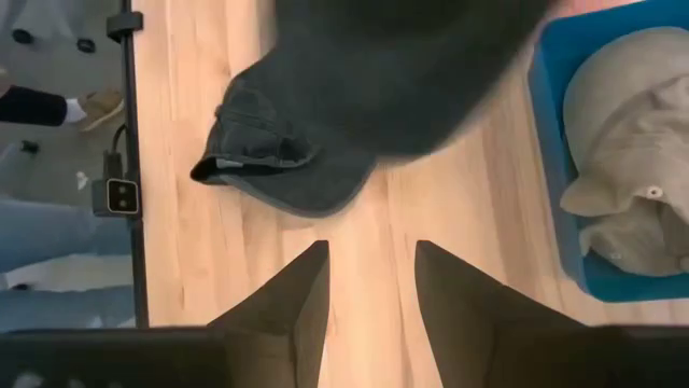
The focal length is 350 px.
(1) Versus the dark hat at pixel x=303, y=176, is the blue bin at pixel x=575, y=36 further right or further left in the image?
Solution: Right.
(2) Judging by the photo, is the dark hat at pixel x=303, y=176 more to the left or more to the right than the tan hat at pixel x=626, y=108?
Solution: Left.
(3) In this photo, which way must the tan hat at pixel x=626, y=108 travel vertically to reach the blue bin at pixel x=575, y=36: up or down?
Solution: Up.
